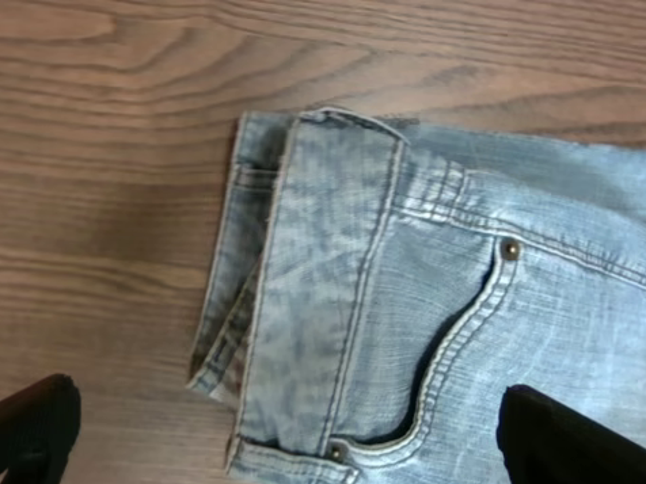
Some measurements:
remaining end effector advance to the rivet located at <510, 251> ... 0.13 meters
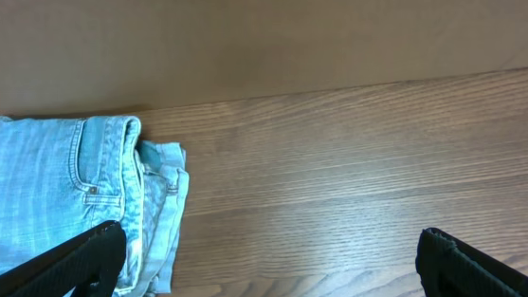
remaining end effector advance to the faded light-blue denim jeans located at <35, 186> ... 0.25 meters
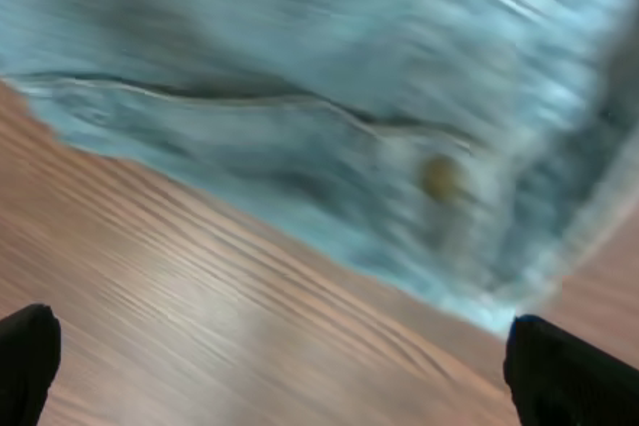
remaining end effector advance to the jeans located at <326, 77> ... 0.14 meters
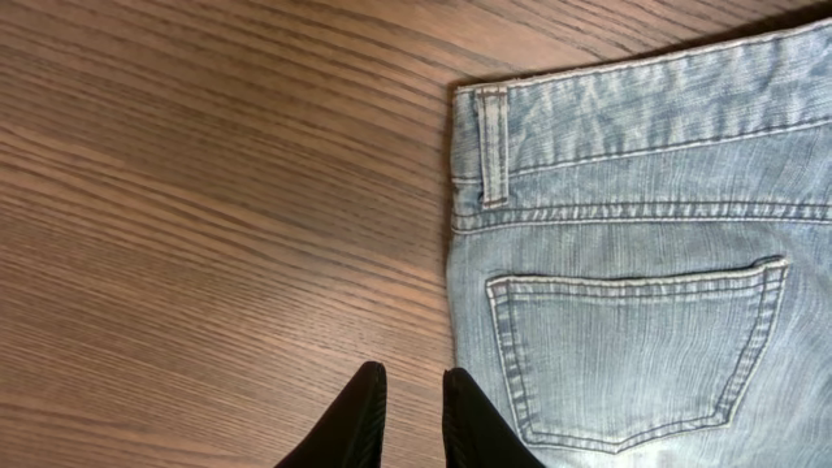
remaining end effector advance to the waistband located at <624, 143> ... 0.12 meters
